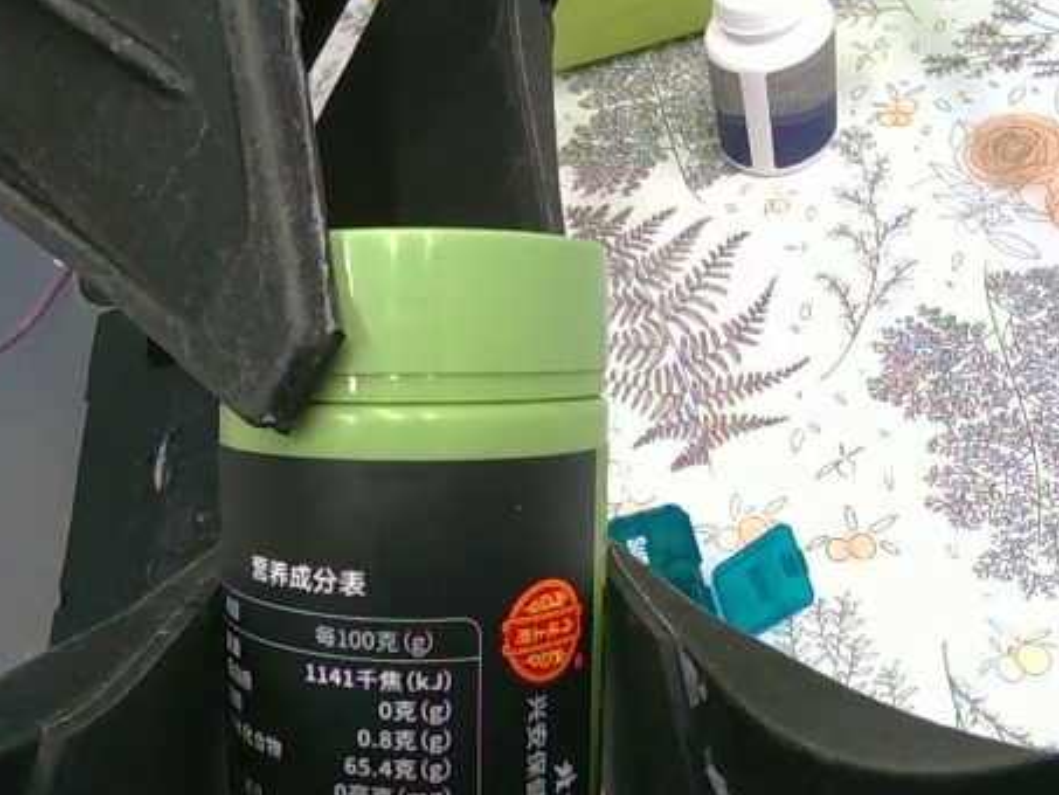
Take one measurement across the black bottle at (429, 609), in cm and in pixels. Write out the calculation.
True span ≈ 4.4 cm
Opposite edges: (223, 609), (601, 609)
Span in pixels = 601 − 223 = 378 px
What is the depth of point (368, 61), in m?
0.16
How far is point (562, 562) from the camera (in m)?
0.10
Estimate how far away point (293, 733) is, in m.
0.10
